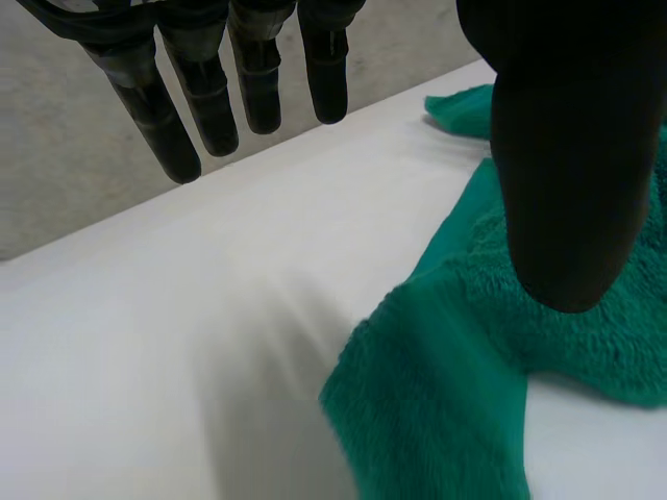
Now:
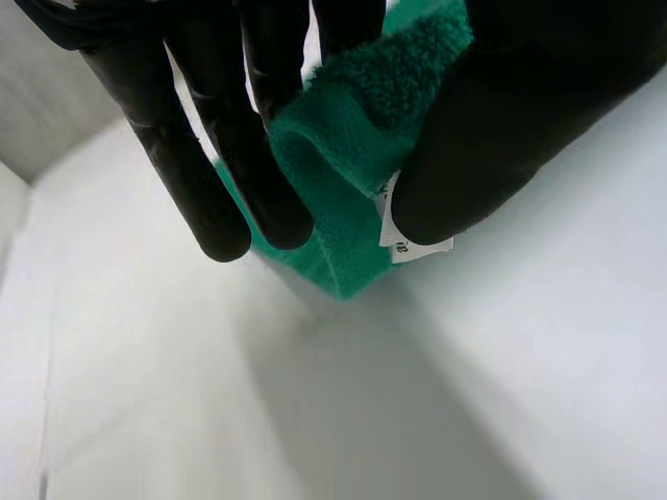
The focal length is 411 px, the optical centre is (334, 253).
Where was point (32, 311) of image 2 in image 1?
out of view
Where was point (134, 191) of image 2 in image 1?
[9, 326]
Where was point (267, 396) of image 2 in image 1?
out of view
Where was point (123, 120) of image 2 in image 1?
[48, 244]
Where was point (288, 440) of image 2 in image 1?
out of view
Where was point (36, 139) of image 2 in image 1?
out of view
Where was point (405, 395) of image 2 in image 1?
out of view
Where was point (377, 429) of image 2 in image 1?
out of view
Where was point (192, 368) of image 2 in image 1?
out of view
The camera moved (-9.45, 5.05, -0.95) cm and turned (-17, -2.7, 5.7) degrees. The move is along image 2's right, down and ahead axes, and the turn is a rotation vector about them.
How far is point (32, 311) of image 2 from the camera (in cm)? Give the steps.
In image 1: out of view, so can't triangulate
Estimated depth ≈ 36.6 cm
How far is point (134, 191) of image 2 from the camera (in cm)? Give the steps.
In image 1: (9, 326)
Lens distortion: small
With the camera's turn undone = (9, 326) rotated by (17, 2.7, -5.7) degrees = (47, 232)
Disparity in x = 47 − 134 = -87 px
Pixels from centre = 47 − 334 = -287 px
Depth = (focal length × move right − pixels from centre × move ahead) / disparity = (411 × (-9.45) − (-287) × (-0.95)) / (-87) = (-3883.95 − 272.65) / (-87) = -4156.6 / (-87) = 47.8 cm
